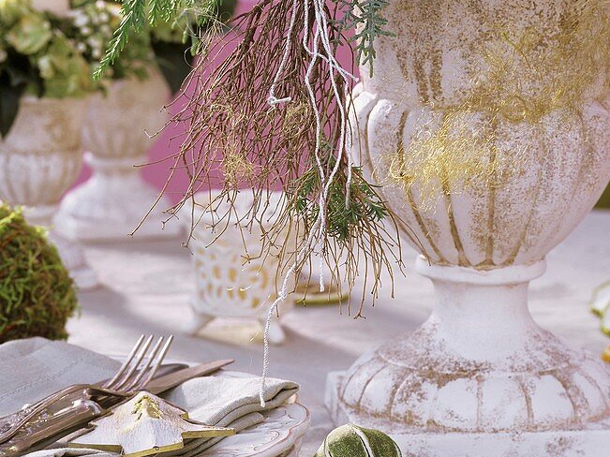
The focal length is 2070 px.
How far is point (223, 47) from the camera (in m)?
1.013
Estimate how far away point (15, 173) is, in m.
1.297
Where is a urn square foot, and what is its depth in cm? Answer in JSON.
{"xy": [505, 443], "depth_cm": 103.3}
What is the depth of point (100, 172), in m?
1.457
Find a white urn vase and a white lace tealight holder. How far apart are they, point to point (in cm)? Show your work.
White urn vase: pixel (492, 211), depth ≈ 103.7 cm
White lace tealight holder: pixel (237, 265), depth ≈ 121.1 cm
Difference in the image plane ≈ 15.0 cm
Depth difference = 121.1 − 103.7 = 17.4 cm
Distance = √(difference in the image plane² + depth difference²) = √(15.0² + 17.4²) = 23.0 cm
